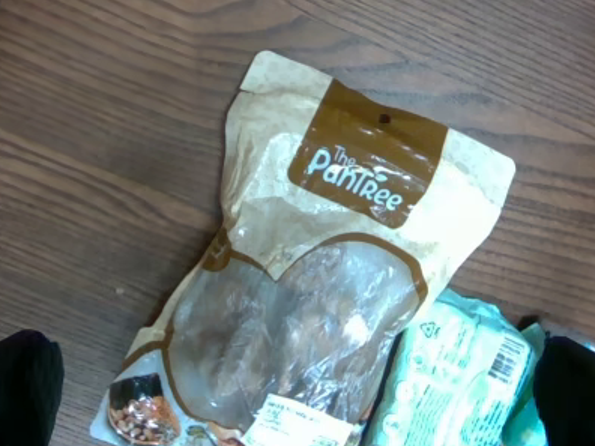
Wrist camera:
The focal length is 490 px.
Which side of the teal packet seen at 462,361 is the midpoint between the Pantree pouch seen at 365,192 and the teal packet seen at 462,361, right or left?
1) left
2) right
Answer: 1
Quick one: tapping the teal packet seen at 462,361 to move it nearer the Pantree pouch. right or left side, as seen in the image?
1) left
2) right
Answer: 2
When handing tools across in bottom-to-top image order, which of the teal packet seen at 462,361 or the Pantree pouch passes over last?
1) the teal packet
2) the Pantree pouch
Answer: 2
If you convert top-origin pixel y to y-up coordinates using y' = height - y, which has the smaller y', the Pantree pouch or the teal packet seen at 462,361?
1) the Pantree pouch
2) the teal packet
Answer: 2
